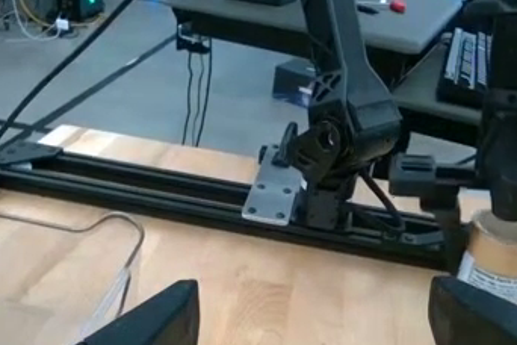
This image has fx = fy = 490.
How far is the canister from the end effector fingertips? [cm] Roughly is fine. around 31 cm
